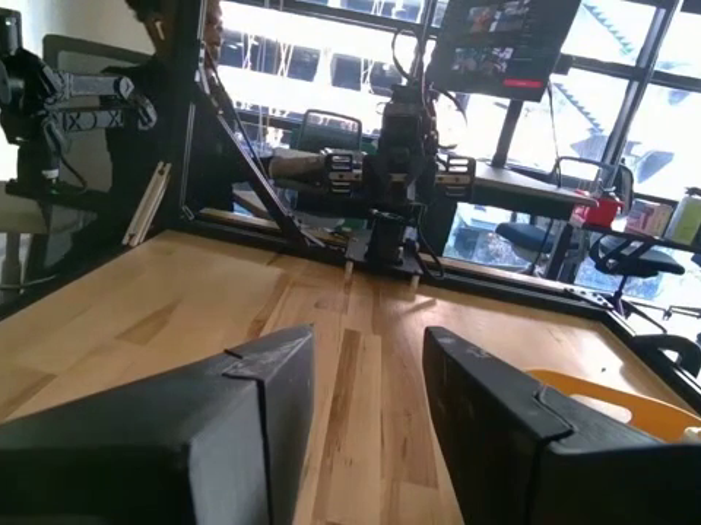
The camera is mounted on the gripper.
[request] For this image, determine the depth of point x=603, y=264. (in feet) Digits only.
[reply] 10.3
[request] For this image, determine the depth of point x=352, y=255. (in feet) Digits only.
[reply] 2.5
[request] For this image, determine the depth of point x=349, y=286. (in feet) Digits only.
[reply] 2.3
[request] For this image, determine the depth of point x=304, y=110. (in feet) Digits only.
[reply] 9.8
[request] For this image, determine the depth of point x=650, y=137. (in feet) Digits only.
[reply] 10.6
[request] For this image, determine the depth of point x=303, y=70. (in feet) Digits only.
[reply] 9.6
